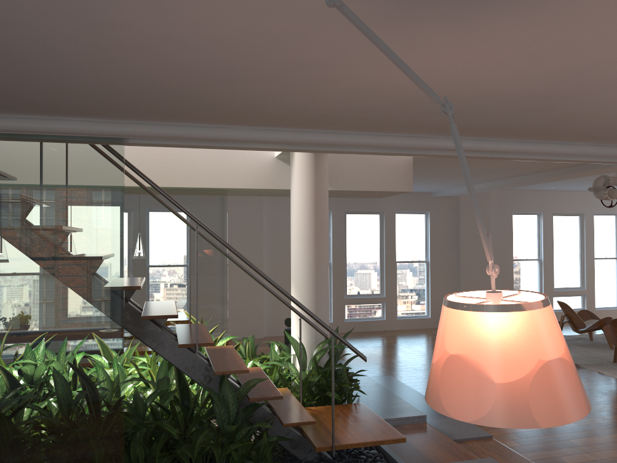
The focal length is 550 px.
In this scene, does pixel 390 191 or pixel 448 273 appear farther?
pixel 448 273

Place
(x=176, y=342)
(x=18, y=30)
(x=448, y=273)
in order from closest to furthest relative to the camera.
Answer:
1. (x=18, y=30)
2. (x=176, y=342)
3. (x=448, y=273)

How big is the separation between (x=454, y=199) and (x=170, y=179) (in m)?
7.42

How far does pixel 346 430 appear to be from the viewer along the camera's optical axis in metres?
3.52

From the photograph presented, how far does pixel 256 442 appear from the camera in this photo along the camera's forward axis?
3272mm

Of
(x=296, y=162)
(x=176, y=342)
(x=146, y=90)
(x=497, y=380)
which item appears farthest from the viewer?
(x=296, y=162)

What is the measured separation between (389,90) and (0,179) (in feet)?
6.14

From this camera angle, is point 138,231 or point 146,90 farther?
point 138,231

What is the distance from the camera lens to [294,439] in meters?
3.46

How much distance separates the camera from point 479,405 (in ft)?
3.66

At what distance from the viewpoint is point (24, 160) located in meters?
2.63

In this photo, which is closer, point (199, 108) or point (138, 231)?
point (199, 108)

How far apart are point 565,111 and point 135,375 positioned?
3.14 m

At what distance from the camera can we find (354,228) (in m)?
10.6

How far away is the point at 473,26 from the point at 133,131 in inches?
69.1

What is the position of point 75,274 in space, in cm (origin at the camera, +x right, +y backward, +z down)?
(-114, -268, 21)

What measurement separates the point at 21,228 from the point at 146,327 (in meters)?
0.95

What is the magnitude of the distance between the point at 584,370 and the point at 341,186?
14.6 feet

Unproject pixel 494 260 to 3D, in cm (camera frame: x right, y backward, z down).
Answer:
(388, -1134, 61)

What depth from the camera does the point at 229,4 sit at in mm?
1360

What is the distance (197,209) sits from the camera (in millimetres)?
5271

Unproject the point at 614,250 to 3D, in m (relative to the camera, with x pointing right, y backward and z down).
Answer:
(6.90, -12.27, 0.42)

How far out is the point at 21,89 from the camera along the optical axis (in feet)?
6.90
